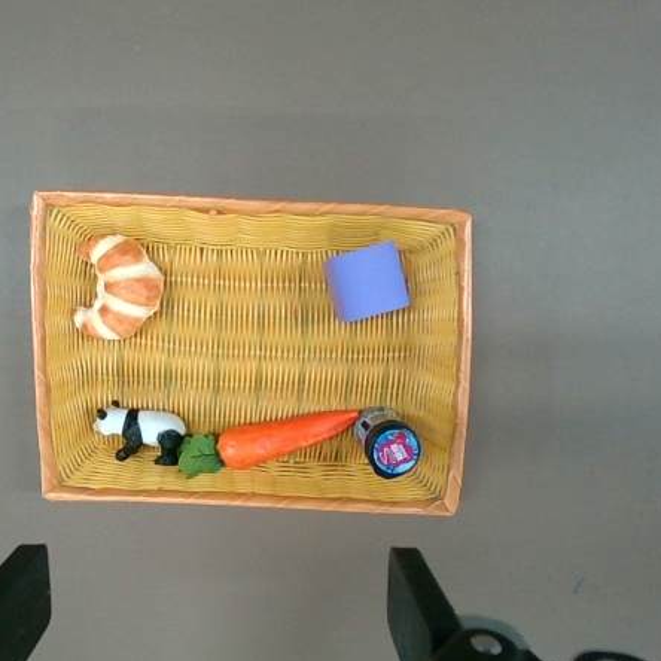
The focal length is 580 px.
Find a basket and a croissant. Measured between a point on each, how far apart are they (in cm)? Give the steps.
Basket: at (244, 343), depth ≈ 58.3 cm
Croissant: at (128, 279), depth ≈ 53.1 cm
Difference across the image ≈ 12.0 cm
Depth difference = 58.3 - 53.1 = 5.2 cm
Total distance = sqrt(difference across the image^2 + depth difference^2) = sqrt(12.0^2 + 5.2^2) = 13.1 cm
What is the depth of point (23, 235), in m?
0.572
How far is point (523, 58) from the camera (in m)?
0.556
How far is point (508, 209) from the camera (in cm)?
57.3
